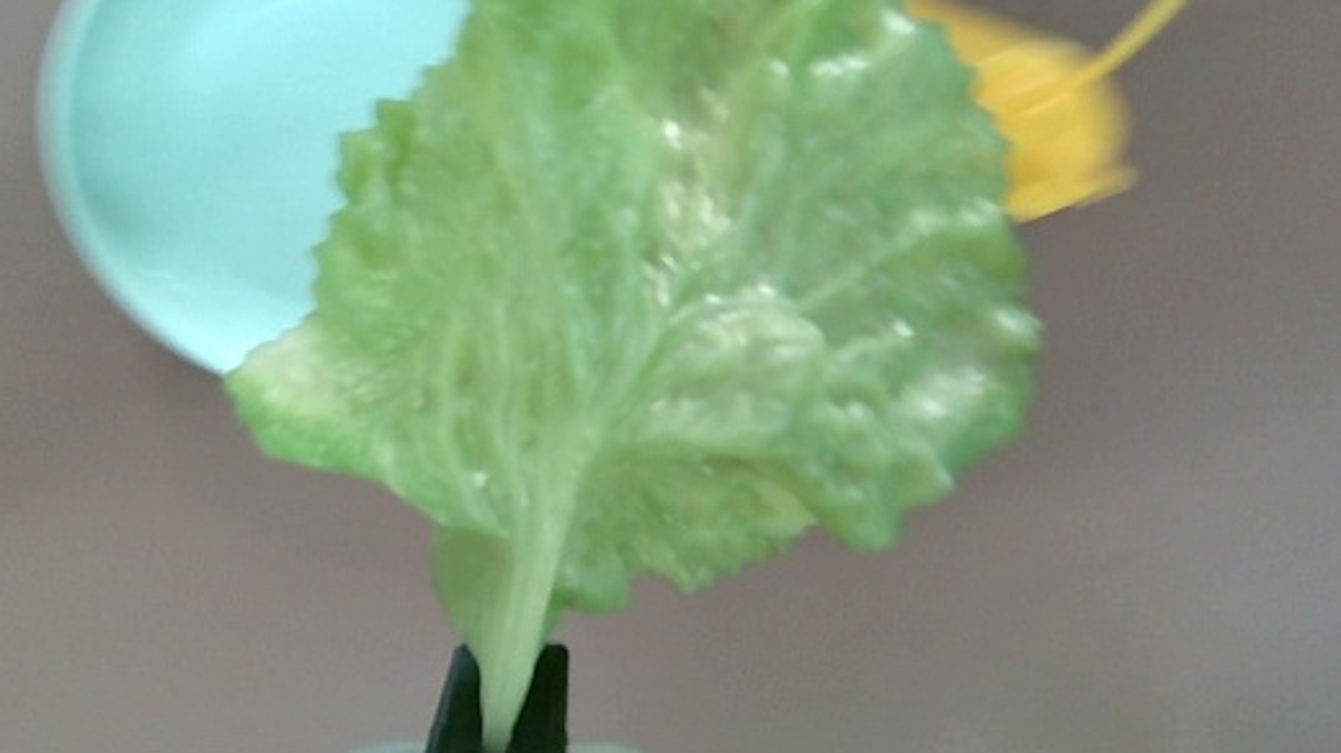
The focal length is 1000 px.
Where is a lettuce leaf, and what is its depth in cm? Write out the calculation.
Location: (669, 295)
Edges: (339, 470), (917, 24)
Size in the image = √((917 − 339)² + (470 − 24)²) = 730 px
Real size ≈ 11.1 cm
Distance = focal length × real size / size in the image = 1000 × 11.1 / 730 = 15.2 cm
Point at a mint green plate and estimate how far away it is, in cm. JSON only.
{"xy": [241, 29], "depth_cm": 36.5}
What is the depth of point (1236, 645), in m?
0.564
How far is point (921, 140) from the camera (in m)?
0.151
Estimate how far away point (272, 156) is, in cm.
38.8
